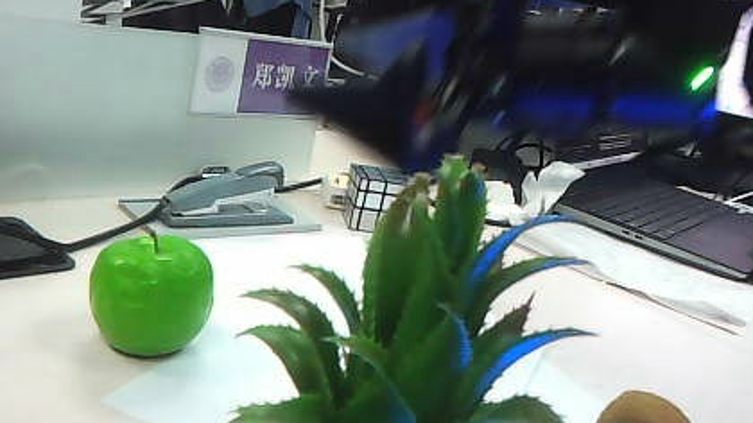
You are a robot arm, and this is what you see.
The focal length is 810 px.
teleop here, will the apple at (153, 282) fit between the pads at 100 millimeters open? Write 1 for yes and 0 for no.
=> 1
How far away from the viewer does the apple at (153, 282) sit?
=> around 49.8 centimeters
